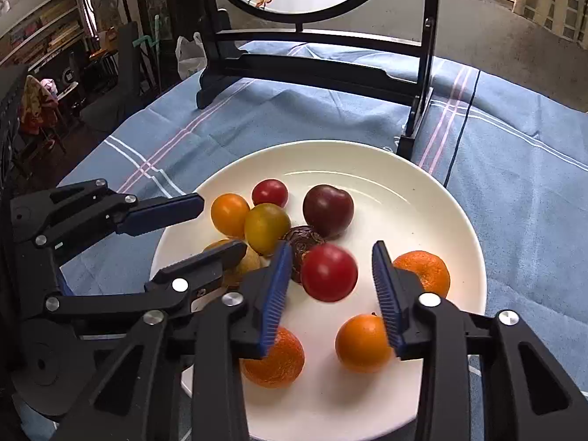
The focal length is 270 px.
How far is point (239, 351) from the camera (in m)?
0.06
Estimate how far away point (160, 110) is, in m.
0.40
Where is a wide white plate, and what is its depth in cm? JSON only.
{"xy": [331, 405], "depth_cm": 13.1}
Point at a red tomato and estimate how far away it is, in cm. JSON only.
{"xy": [270, 191], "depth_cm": 22.8}
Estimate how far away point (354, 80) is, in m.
0.34
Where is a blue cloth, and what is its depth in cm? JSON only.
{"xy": [554, 191], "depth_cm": 24.5}
